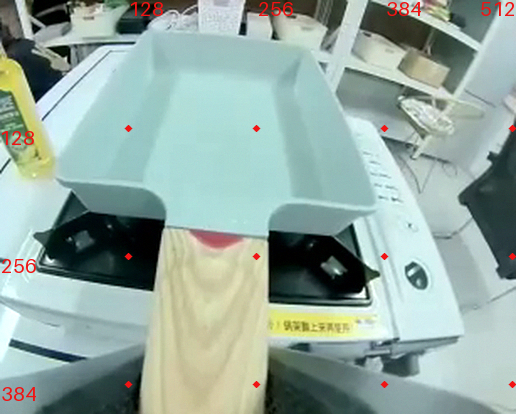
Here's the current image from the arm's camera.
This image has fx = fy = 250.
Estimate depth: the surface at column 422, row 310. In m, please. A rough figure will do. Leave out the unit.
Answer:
0.16
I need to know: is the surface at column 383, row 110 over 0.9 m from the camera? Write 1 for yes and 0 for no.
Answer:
1
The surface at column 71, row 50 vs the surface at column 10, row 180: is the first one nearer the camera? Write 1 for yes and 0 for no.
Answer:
0
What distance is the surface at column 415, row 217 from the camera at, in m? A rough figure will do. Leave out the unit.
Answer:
0.22
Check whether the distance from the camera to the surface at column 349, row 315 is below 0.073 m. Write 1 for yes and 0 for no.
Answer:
0
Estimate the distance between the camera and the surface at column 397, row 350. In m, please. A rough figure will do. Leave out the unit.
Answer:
0.15
